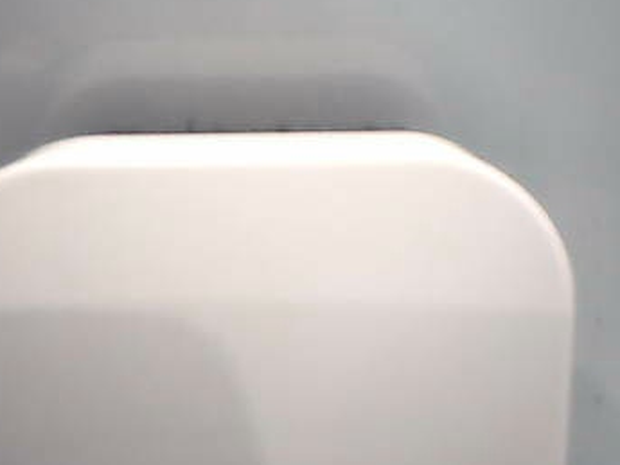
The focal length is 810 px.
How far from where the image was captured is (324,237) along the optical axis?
0.237 feet

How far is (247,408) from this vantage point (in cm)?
7.5

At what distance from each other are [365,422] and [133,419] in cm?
2.1

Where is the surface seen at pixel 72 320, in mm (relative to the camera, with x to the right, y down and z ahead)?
(-21, 8, 73)

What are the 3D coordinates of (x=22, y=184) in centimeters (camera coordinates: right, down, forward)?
(-2.4, -0.4, 7.0)

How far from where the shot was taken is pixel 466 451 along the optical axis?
0.076m

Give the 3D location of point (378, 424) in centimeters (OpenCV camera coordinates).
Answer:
(0.6, 1.8, 7.6)

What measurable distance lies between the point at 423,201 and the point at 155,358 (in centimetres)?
2.8

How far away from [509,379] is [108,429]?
3.7 centimetres

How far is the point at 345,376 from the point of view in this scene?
7.5cm

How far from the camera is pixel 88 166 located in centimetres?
7.0

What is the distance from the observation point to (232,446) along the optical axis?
7.6 cm

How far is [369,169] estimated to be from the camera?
71 millimetres

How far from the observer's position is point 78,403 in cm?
7.5

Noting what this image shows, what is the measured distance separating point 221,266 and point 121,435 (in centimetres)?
1.8

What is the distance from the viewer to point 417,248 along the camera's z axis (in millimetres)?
73
